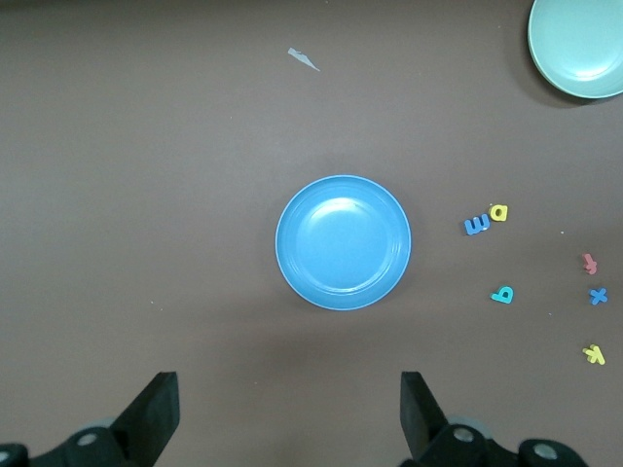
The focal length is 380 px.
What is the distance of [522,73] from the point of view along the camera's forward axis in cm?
56.3

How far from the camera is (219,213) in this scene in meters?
0.57

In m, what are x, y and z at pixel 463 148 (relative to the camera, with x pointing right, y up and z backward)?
(0.226, 0.135, -0.568)

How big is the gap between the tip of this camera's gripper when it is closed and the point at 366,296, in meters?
0.41

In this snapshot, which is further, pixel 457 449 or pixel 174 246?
pixel 174 246

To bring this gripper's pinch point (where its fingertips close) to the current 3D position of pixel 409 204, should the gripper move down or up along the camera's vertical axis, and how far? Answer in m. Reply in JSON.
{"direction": "up", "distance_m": 0.112}

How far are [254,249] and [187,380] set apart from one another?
23.1 cm

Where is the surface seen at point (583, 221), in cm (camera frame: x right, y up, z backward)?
(41.7, 2.5, -58.0)

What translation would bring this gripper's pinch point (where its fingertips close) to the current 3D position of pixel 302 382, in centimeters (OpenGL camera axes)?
(-0.9, -16.4, -42.2)

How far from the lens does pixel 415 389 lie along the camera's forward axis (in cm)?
13.2

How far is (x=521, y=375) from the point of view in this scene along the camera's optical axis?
0.59m

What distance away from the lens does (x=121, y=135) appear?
1.823ft

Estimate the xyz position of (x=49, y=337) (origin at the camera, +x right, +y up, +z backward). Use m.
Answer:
(-0.407, -0.153, -0.573)

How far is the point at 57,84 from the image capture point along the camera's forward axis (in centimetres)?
54.9

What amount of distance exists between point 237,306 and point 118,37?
1.423ft

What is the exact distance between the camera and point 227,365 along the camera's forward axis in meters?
0.58

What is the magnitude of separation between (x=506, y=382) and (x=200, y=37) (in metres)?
0.71

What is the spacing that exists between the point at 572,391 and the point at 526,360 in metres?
0.09

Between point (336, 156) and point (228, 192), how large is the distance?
17.0 cm

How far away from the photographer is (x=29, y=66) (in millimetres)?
546

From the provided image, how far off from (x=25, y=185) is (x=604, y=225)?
2.897 ft

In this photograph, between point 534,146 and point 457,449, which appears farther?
point 534,146

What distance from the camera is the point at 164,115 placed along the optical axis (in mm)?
555

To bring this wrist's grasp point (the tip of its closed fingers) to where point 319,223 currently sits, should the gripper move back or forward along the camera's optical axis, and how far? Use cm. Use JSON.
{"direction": "forward", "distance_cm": 39.8}

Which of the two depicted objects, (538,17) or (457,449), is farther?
(538,17)
